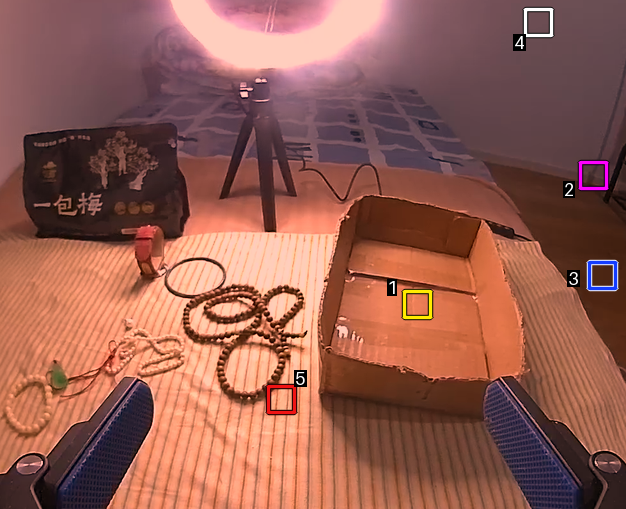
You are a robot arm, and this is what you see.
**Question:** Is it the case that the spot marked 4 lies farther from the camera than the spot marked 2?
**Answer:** No.

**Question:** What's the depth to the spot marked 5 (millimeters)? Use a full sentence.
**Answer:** Along the camera's viewing axis, the spot marked 5 is 309 mm out.

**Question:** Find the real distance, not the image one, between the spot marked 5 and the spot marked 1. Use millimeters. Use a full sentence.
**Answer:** As the crow flies, the spot marked 5 to the spot marked 1 is 184 mm.

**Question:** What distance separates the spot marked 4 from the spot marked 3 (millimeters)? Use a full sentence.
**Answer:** From the spot marked 4 to the spot marked 3 it is 1195 mm.

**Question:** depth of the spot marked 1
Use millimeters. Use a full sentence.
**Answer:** The depth of the spot marked 1 is 410 mm.

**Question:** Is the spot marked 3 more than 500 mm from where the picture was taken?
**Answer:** Yes.

